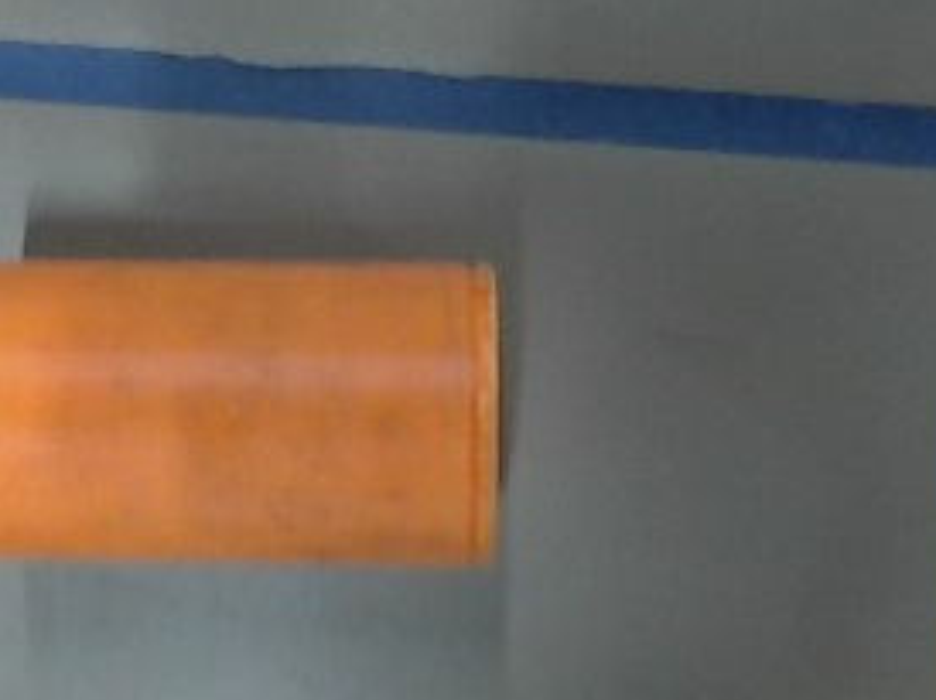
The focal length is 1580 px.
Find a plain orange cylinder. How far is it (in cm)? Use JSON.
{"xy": [131, 408], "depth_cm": 23.1}
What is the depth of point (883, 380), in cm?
26.4
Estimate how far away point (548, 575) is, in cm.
27.0
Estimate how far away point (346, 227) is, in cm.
26.8
